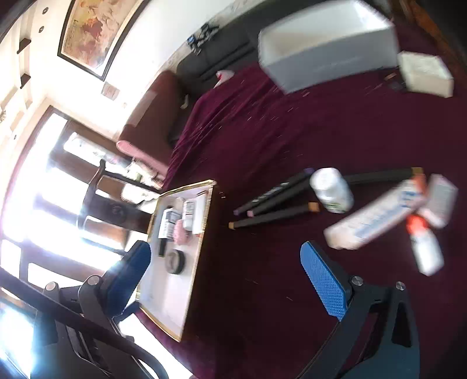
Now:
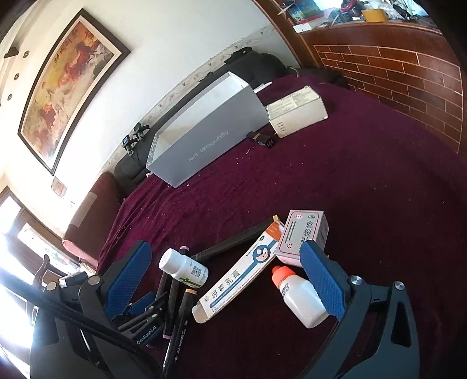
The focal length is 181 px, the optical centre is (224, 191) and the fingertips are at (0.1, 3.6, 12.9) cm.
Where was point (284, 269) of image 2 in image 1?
[421, 221]
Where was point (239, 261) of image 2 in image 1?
[384, 198]
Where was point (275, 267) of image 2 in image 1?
[414, 216]
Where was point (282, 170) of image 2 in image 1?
[415, 125]
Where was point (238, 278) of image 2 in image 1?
[387, 215]
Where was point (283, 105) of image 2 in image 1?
[419, 65]
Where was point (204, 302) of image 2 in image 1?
[348, 229]
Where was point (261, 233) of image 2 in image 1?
[403, 179]
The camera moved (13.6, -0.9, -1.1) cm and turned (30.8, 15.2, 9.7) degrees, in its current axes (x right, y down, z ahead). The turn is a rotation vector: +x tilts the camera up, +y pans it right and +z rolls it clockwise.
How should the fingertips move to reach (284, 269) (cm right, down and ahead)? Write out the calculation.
Same point in image 1: (421, 221)
Lens distortion: too large to triangulate
Depth by eye ≈ 14.3 cm
Right of the camera ≈ 5.3 cm
Down from the camera ≈ 7.0 cm
From the fingertips = (right, down, depth) - fingertips = (5.3, 7.0, 14.3) - (0.1, 3.6, 12.9) = (5.2, 3.4, 1.4) cm
If I closed now, would that point be between the fingertips? no
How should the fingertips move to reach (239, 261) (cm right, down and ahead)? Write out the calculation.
Same point in image 1: (384, 198)
Lens distortion: too large to triangulate
Depth by eye ≈ 17.8 cm
Right of the camera ≈ 1.6 cm
Down from the camera ≈ 7.3 cm
From the fingertips = (right, down, depth) - fingertips = (1.6, 7.3, 17.8) - (0.1, 3.6, 12.9) = (1.5, 3.7, 4.9) cm
If I closed now, would that point be between the fingertips? no
